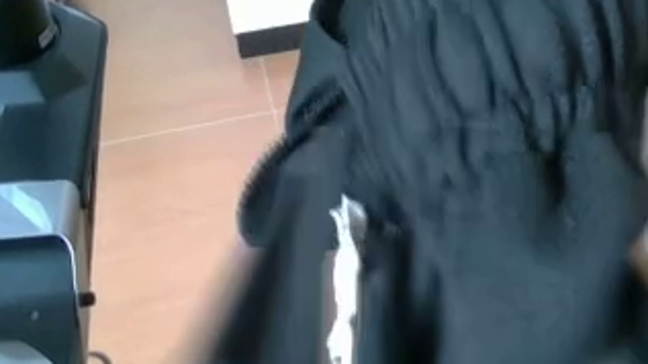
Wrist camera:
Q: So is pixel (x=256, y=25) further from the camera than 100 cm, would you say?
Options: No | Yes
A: Yes
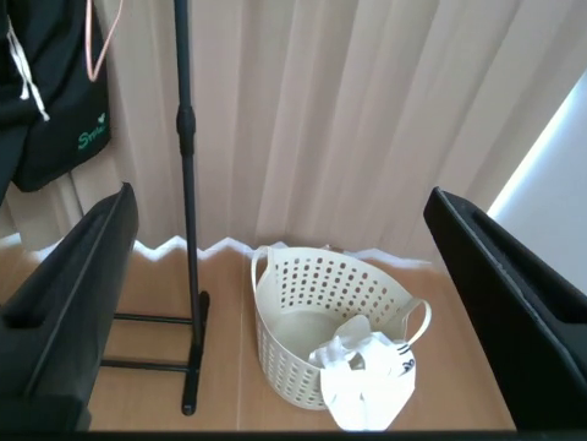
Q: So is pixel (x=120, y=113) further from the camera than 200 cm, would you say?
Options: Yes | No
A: No
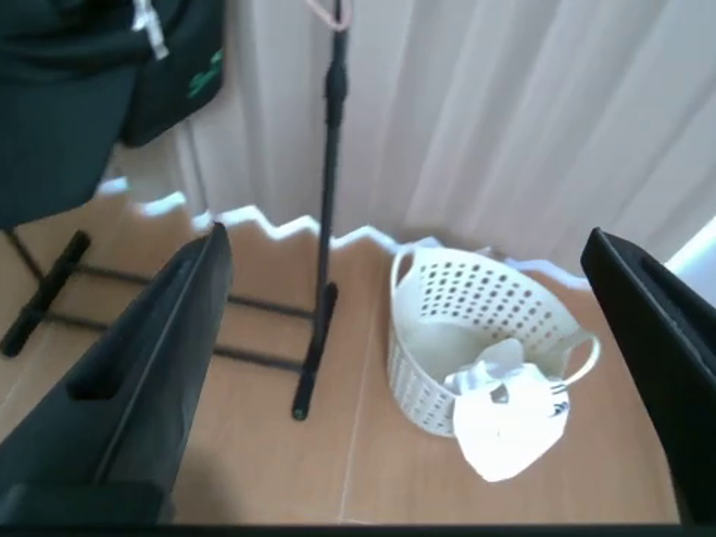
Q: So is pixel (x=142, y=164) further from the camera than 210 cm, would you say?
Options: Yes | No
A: No
